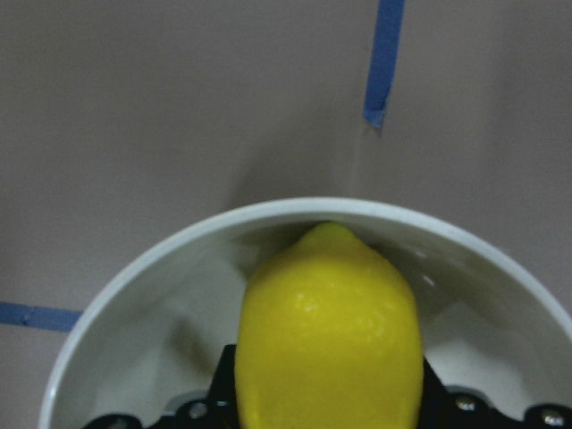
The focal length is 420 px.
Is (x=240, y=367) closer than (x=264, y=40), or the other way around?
(x=240, y=367)

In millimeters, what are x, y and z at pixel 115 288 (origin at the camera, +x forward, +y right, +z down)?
(103, -43, 18)

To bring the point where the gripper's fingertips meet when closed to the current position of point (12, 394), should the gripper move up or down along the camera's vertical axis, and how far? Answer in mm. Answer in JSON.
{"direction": "down", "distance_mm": 25}

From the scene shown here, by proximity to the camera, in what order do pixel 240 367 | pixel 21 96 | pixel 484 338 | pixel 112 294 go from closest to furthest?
pixel 112 294 → pixel 240 367 → pixel 484 338 → pixel 21 96

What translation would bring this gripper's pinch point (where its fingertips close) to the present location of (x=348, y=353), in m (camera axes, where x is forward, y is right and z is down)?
(-0.042, 0.005, -0.018)

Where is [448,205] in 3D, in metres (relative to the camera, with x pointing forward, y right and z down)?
(0.169, 0.065, -0.004)

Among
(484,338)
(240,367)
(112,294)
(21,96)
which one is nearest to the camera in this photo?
(112,294)

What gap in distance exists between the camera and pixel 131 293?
0.370ft

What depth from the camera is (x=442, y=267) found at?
0.146 m

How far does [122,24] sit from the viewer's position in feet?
0.548

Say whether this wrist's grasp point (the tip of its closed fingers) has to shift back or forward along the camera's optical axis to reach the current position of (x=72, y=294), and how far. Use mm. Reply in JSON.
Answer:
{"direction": "forward", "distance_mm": 22}

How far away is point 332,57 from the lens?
0.539 ft

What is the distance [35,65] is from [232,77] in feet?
0.271

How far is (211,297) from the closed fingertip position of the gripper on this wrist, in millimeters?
49

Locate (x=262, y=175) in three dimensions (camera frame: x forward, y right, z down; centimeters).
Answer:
(17.1, -1.1, -1.6)

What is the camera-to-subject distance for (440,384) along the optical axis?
0.397ft

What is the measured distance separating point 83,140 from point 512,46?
0.578 feet

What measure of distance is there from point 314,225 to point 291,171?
1.40 inches

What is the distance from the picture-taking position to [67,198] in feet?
0.581

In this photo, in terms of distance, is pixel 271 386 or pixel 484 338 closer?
pixel 271 386

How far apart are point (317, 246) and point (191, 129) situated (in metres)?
0.075

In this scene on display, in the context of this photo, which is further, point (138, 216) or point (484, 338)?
point (138, 216)

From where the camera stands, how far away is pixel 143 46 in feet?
0.550

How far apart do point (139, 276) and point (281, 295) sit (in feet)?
0.137

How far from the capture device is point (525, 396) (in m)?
0.142

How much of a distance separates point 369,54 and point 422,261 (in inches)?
3.26

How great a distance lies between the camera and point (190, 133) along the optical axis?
0.171m
